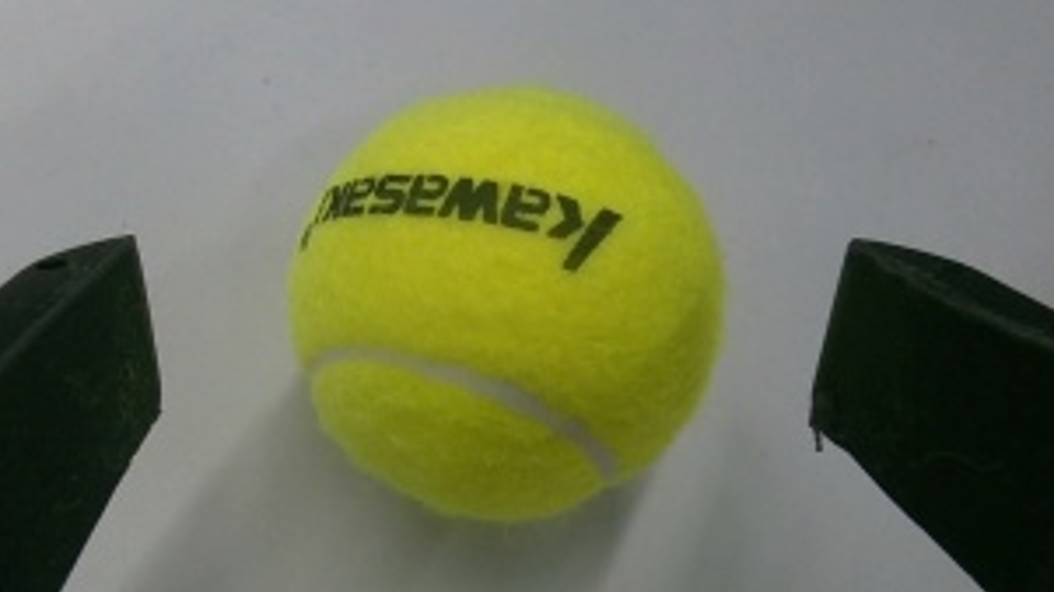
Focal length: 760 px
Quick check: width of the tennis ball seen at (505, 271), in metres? 0.060
